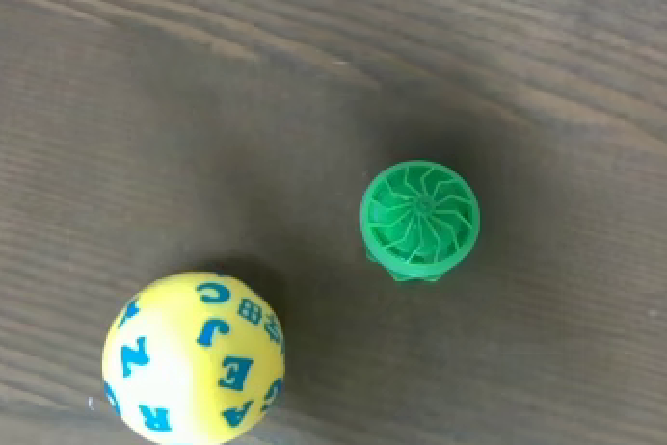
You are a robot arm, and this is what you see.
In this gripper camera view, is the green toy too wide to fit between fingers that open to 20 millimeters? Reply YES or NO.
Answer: YES
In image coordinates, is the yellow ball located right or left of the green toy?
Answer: left
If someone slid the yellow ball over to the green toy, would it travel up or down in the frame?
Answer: up
